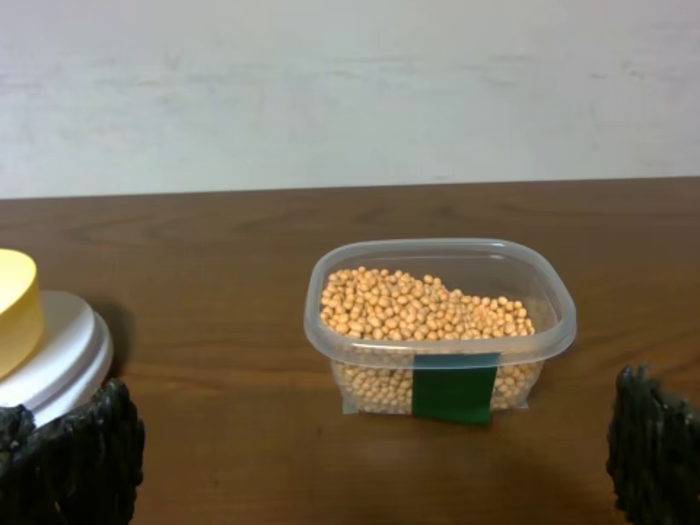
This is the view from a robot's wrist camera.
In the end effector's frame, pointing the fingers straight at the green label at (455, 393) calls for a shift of 5 centimeters to the right and 11 centimeters down.
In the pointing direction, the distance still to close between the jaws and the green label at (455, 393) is 14 centimeters.
